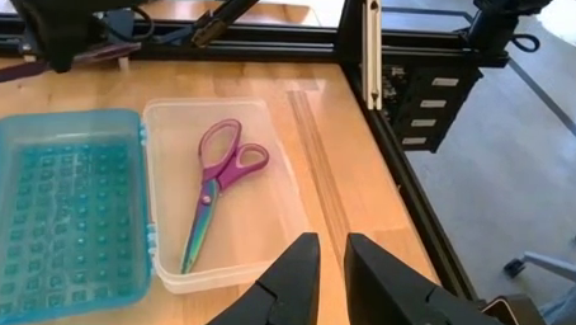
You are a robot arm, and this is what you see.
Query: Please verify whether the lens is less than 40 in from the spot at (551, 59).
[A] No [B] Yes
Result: [A] No
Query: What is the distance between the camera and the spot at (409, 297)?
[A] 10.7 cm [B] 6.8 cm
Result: [B] 6.8 cm
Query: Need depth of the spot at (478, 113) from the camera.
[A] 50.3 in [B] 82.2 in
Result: [B] 82.2 in
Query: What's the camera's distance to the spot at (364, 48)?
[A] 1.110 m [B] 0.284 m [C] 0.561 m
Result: [C] 0.561 m
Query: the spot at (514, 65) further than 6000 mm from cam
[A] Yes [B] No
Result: [B] No
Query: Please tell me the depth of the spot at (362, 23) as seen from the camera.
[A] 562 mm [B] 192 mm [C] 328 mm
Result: [A] 562 mm
